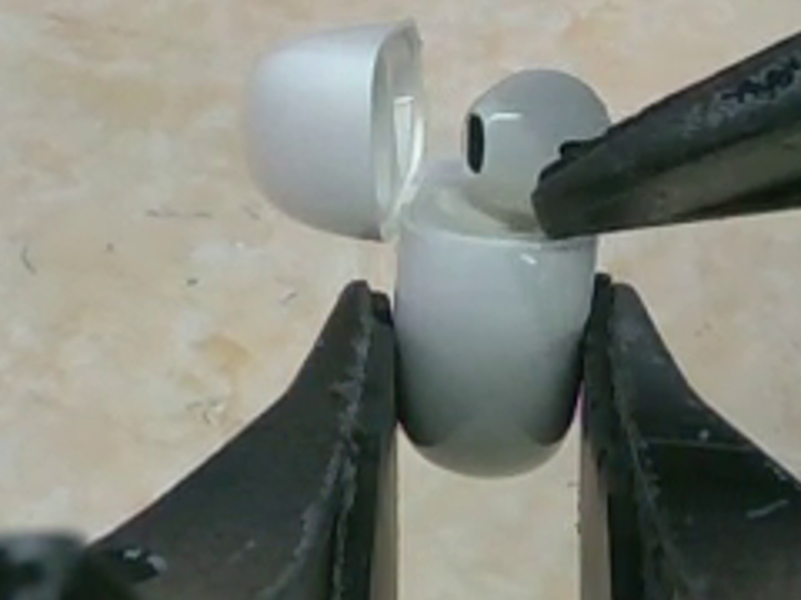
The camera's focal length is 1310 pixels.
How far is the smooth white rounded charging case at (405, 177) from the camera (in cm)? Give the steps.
True size ~ 4.7 cm
Opposite edges: (319, 35), (562, 438)
Apparent size = sqrt((562 - 319)**2 + (438 - 35)**2) = 471 px
Depth = focal length * true size / apparent size = 1310 * 4.7 / 471 = 13.1 cm
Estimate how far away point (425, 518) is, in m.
0.37
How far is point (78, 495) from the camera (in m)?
0.37
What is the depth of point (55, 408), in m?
0.39
